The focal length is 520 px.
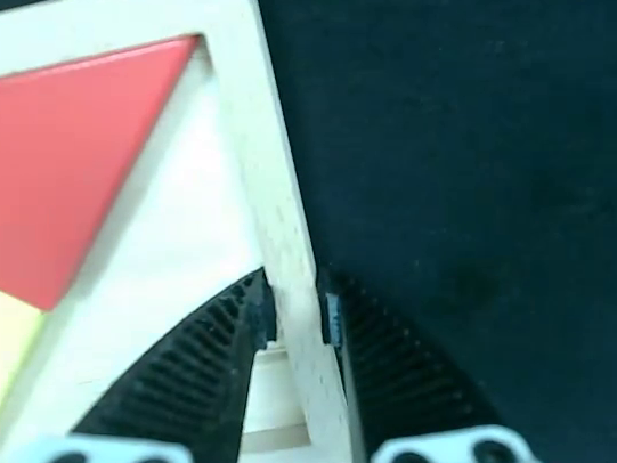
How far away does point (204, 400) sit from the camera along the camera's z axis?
89 millimetres

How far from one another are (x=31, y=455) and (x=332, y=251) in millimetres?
70

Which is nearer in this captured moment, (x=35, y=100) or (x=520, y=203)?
(x=35, y=100)

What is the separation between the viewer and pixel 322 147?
11.0cm

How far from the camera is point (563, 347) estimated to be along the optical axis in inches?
5.43

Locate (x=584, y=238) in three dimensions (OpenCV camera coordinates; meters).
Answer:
(0.066, 0.002, 0.124)

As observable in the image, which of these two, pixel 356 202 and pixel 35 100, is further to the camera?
pixel 356 202

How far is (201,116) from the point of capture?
104mm

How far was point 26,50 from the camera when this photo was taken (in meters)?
0.091

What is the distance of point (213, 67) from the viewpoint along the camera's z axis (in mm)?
99

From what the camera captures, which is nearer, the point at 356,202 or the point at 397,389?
the point at 397,389

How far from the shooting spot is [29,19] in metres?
0.089

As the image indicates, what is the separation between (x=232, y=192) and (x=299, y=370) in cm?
4.6

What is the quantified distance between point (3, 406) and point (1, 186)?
0.064 m

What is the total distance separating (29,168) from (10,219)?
0.012 m

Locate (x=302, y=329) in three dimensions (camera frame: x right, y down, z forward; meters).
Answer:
(-0.001, 0.023, 0.121)

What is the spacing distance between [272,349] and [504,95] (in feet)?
0.259

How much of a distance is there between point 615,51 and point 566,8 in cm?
1.5

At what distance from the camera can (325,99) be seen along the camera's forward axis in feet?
0.346

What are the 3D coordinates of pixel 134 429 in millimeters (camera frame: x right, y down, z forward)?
(-27, 31, 83)

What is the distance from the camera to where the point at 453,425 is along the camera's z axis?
8.1 centimetres
